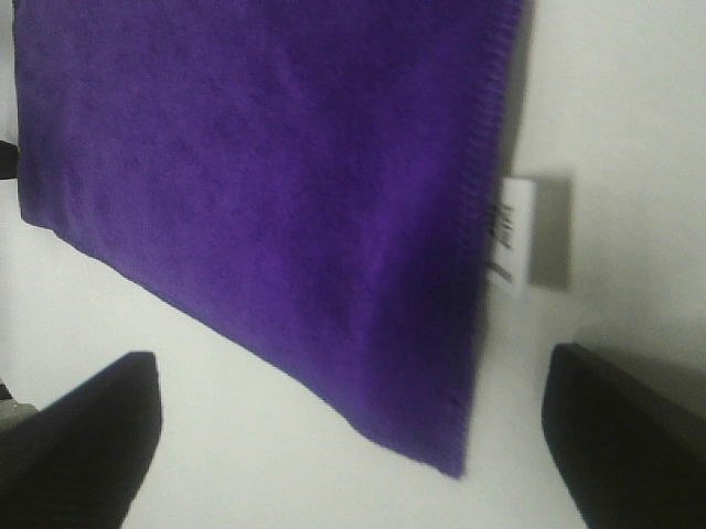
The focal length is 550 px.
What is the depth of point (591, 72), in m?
0.10
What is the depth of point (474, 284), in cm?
12.0
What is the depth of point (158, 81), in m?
0.18
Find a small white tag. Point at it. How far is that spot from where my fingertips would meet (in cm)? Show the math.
Where the fingertips would meet: at (354, 388), depth ≈ 12.0 cm
Small white tag: at (511, 223), depth ≈ 11.1 cm
Forward = object depth - fingertip depth = 11.1 - 12.0 = -0.9 cm
Right of the fingertips ≈ 3.2 cm
Down from the fingertips ≈ -3.6 cm
Total distance = √(forward² + right² + down²) = √((-0.9)² + 3.2² + (-3.6)²) = 4.9 cm
